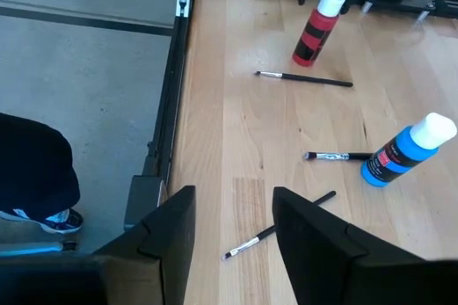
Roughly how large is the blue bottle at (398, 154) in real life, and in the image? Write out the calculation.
True size ≈ 10.1 cm
Edge pixels: (363, 177), (451, 121)
Apparent size = √((451 − 363)² + (177 − 121)²) = 104 px
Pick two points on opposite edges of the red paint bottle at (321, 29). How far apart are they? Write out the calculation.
True size ≈ 3.0 cm
Edge pixels: (308, 22), (329, 33)
Apparent size = √((329 − 308)² + (33 − 22)²) = 24 px
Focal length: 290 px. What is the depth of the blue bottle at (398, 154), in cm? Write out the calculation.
Depth = focal length × true size ÷ apparent size = 290 × 10.1 ÷ 104 = 28.2 cm
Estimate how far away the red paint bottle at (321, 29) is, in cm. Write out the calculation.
Depth = focal length × true size ÷ apparent size = 290 × 3.0 ÷ 24 = 36.2 cm
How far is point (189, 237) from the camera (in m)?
0.090
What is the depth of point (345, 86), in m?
0.400
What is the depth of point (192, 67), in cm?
38.4
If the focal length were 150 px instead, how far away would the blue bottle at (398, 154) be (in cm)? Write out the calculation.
Depth = focal length × true size ÷ apparent size = 150 × 10.1 ÷ 104 = 14.6 cm
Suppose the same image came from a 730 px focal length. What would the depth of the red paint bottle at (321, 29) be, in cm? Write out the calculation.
Depth = focal length × true size ÷ apparent size = 730 × 3.0 ÷ 24 = 91.2 cm
